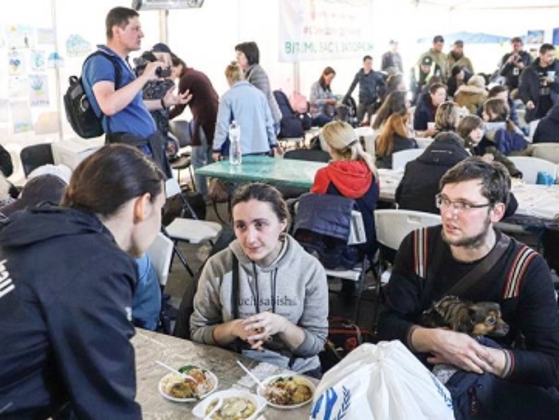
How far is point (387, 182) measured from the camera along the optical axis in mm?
4591

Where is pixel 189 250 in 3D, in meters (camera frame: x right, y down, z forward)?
(-0.72, 0.32, 5.35)

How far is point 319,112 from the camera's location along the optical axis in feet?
30.4

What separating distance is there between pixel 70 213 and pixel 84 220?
0.03 meters

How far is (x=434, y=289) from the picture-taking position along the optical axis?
204 cm

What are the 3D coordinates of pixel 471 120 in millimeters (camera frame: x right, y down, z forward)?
(1405, -657, 4794)

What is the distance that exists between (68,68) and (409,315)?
15.9 ft

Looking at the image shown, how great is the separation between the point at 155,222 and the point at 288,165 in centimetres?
371

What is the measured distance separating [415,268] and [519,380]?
1.46 feet

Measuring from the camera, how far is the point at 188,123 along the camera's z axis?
7231mm

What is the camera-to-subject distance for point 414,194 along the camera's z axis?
12.4 ft

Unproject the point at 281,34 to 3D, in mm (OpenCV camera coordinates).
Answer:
(22, -2266, 8566)

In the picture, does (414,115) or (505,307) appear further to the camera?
(414,115)

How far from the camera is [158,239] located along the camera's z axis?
2.94 meters

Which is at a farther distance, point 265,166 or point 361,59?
point 361,59

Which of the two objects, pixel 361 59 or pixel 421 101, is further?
pixel 361 59

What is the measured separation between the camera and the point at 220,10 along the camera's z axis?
777 centimetres

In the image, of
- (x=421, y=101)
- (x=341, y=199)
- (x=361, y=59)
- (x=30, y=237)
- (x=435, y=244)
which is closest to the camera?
(x=30, y=237)

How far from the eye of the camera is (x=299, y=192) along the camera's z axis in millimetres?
5107

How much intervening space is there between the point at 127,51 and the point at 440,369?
2472 millimetres

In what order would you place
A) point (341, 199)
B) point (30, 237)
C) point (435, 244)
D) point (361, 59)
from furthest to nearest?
point (361, 59)
point (341, 199)
point (435, 244)
point (30, 237)

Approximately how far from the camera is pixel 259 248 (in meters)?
2.17

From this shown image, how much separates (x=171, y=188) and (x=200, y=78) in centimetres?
220
